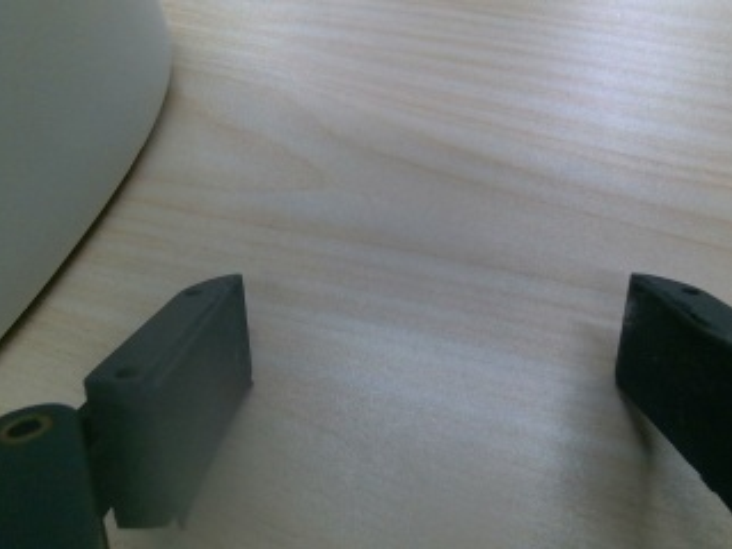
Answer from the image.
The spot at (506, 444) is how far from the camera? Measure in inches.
About 4.1in
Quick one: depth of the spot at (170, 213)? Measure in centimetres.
About 13.5cm
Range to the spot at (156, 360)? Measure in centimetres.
About 6.7cm
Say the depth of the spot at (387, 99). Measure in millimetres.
About 150mm
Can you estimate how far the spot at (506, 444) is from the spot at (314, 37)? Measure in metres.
About 0.137m
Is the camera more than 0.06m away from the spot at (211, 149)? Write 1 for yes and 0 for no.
1
